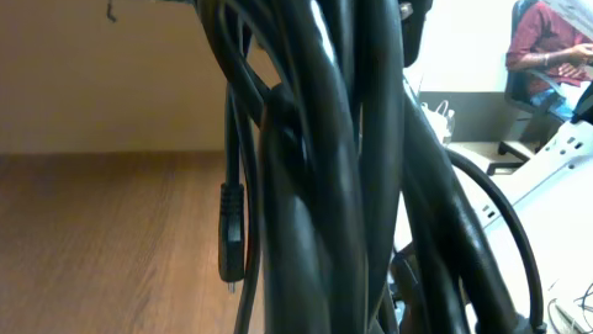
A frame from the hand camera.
Seen from the camera, of point (589,314) and point (4,302) the further one is point (589,314).
The scene depth at point (490,96) is 2.65 m.
The camera sees point (490,75) at a depth of 2.54 m.
Depth comparison of point (477,130) and point (197,38): the farther is point (477,130).
Point (168,67) is at a depth of 0.84 m.
